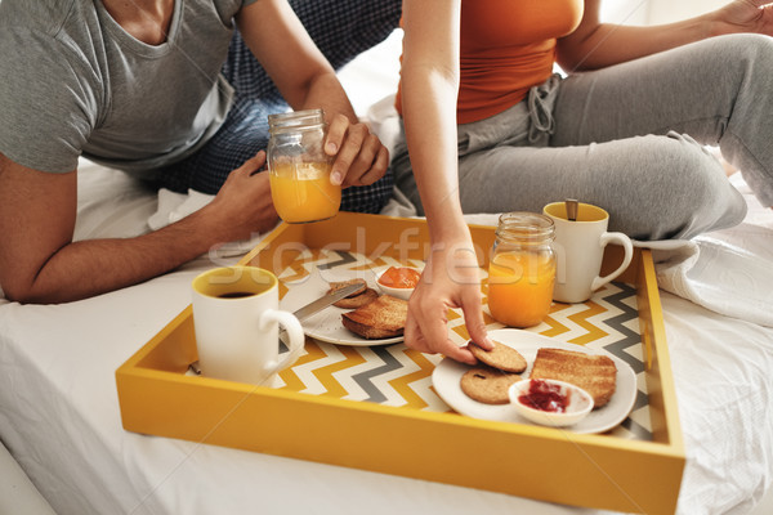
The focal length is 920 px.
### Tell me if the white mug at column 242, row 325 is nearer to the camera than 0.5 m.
No.

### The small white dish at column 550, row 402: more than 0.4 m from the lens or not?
Yes.

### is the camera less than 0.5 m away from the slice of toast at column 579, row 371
No.

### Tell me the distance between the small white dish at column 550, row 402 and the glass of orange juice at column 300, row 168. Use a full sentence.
The straight-line distance between the small white dish at column 550, row 402 and the glass of orange juice at column 300, row 168 is 0.426 m.

